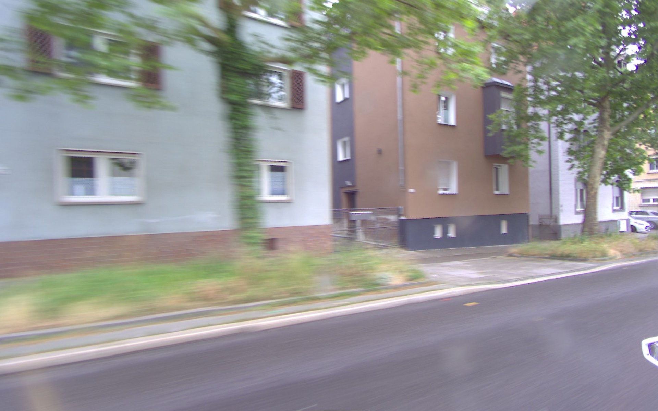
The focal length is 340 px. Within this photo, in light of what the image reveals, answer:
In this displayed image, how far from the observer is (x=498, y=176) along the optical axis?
18715 millimetres

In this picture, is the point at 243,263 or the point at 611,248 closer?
the point at 243,263

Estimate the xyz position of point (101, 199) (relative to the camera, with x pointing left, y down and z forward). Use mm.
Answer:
(6272, -233, 9207)

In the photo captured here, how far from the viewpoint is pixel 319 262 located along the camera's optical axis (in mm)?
6113

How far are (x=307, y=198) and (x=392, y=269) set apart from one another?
6.36 metres

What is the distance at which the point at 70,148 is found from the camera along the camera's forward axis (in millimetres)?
8854

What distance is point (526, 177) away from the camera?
63.6ft

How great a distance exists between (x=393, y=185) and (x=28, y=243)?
12532 millimetres

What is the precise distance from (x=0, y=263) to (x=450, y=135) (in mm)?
16402

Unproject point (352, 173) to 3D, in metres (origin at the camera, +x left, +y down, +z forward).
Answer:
(-1.13, -1.75, 17.95)

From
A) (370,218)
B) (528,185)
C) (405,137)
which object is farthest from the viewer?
(528,185)

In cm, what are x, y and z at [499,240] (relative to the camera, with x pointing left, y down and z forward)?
(-901, 166, 1810)

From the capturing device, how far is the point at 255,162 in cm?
622

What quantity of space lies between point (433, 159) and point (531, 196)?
11.6 m

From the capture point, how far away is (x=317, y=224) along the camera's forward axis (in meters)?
12.5

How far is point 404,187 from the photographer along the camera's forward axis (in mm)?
14641

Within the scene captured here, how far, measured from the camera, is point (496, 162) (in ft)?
61.0

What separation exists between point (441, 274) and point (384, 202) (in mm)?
8365

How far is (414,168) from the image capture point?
14843 mm

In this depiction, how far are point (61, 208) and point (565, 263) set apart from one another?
13333 mm

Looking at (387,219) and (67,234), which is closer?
(67,234)

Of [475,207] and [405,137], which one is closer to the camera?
[405,137]

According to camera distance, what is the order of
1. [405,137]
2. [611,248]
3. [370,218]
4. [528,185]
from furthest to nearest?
[528,185] > [370,218] > [405,137] > [611,248]
